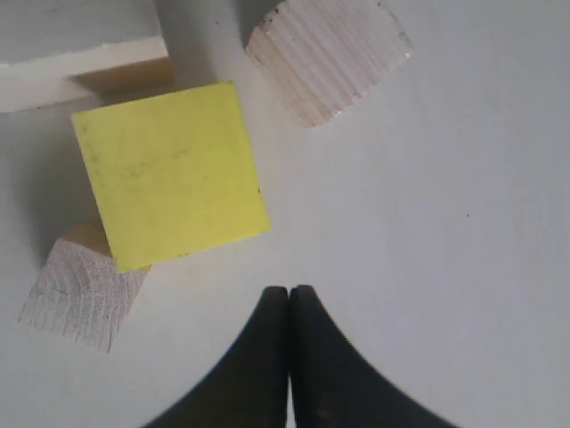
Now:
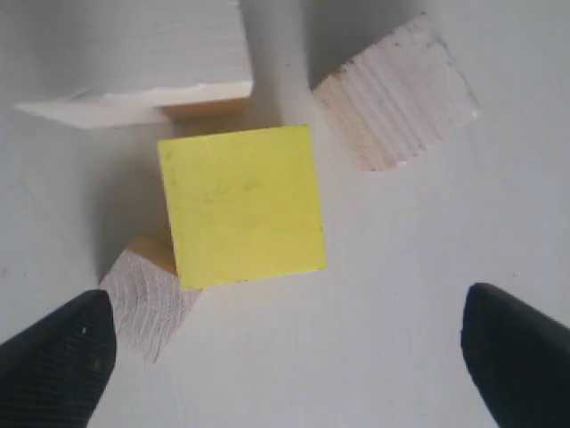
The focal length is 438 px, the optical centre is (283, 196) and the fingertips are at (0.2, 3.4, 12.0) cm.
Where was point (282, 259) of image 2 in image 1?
[222, 228]
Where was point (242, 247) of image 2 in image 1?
[178, 220]
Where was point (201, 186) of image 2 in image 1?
[125, 159]
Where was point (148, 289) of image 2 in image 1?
[89, 276]
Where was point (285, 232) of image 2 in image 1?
[221, 198]
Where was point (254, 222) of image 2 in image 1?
[187, 192]
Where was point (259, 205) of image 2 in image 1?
[190, 173]
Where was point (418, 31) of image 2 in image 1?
out of view
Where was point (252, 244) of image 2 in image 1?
[188, 216]
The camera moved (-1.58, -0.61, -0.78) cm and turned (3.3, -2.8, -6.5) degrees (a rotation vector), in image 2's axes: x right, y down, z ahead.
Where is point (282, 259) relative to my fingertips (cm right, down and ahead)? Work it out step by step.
In image 1: (222, 228)
Lens distortion: small
Corrected for the turn = (222, 228) rotated by (-3.3, 2.8, 6.5) degrees = (239, 247)
Shift in x = 239 − 282 = -43 px
Pixels from centre = 239 − 283 = -44 px
Depth = (focal length × move right − pixels from centre × move ahead) ÷ shift = (438 × (-1.58) − (-44) × (-0.78)) ÷ (-43) = (-692.04 − 34.32) ÷ (-43) = -726.36 ÷ (-43) = 16.9 cm
Right of the camera = (x − centre x) × depth ÷ focal length = (282 − 283) × 16.9 ÷ 438 = 0.0 cm
Down from the camera = (y − centre y) × depth ÷ focal length = (259 − 196) × 16.9 ÷ 438 = 2.4 cm
From the fingertips = (right, down, depth) − fingertips = (0.0, 2.4, 16.9) − (0.2, 3.4, 12.0) = (-0.2, -1.0, 4.9) cm
Between the fingers? no
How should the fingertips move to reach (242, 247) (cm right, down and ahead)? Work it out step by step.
In image 1: (178, 220)
Lens distortion: small
Corrected for the turn = (178, 220) rotated by (-3.3, 2.8, 6.5) degrees = (197, 234)
Shift in x = 197 − 242 = -45 px
Pixels from centre = 197 − 283 = -86 px
Depth = (focal length × move right − pixels from centre × move ahead) ÷ shift = (438 × (-1.58) − (-86) × (-0.78)) ÷ (-45) = (-692.04 − 67.08) ÷ (-45) = -759.12 ÷ (-45) = 16.9 cm
Right of the camera = (x − centre x) × depth ÷ focal length = (242 − 283) × 16.9 ÷ 438 = -1.6 cm
Down from the camera = (y − centre y) × depth ÷ focal length = (247 − 196) × 16.9 ÷ 438 = 2.0 cm
From the fingertips = (right, down, depth) − fingertips = (-1.6, 2.0, 16.9) − (0.2, 3.4, 12.0) = (-1.8, -1.4, 4.9) cm
Between the fingers? no
